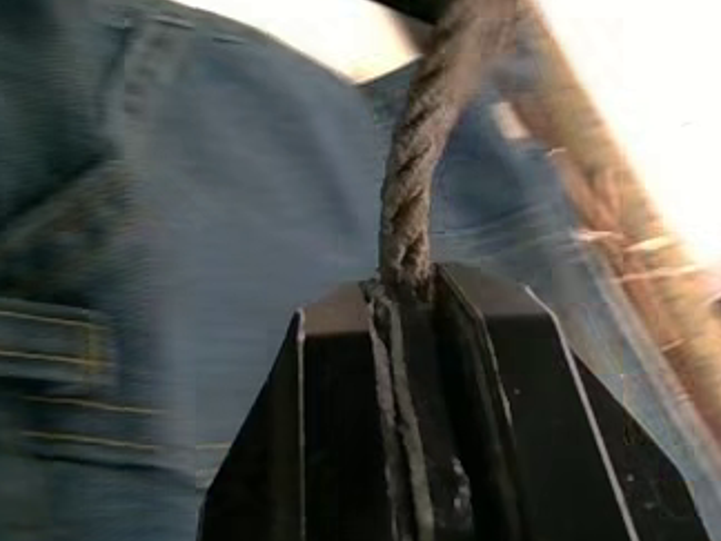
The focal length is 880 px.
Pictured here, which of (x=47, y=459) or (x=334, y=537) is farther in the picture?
(x=47, y=459)

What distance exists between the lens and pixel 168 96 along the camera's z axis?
0.248 meters

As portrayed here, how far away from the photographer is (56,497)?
0.493 ft

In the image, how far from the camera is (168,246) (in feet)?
0.687

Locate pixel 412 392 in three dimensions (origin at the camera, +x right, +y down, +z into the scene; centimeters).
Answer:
(0.4, 1.0, 7.1)

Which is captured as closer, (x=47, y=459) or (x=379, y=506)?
(x=379, y=506)

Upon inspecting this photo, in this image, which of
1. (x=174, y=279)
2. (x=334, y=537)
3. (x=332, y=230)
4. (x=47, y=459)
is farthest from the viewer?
(x=332, y=230)

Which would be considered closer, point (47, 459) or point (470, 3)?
point (470, 3)

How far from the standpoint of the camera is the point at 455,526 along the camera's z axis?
0.061 m

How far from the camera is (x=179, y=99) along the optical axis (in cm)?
25.3

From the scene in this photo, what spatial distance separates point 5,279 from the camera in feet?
0.541

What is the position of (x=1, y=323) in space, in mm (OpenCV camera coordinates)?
(-65, 10, 156)

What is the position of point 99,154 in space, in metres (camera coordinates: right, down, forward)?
(-0.059, -0.026, 0.199)

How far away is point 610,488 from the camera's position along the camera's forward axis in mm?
62

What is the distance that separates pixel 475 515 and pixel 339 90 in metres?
0.290

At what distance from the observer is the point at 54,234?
179mm

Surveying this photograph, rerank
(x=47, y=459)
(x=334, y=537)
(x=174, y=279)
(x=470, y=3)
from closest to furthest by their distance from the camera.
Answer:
(x=334, y=537)
(x=470, y=3)
(x=47, y=459)
(x=174, y=279)

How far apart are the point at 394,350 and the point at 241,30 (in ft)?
0.780

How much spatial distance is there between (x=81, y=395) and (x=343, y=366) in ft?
0.354

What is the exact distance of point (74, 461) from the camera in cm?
15.7

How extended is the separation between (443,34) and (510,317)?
0.031 meters

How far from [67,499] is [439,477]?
4.26 inches
